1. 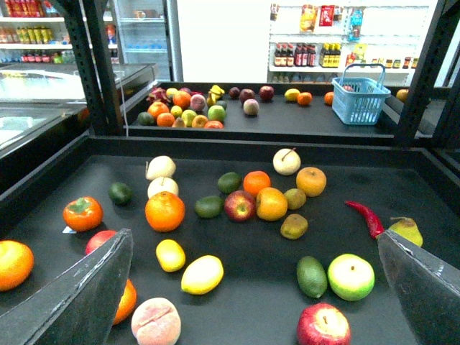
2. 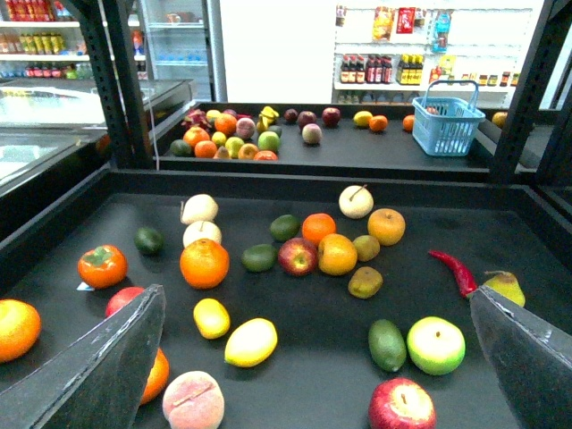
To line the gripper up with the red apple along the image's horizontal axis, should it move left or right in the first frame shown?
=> right
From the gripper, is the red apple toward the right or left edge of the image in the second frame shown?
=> right
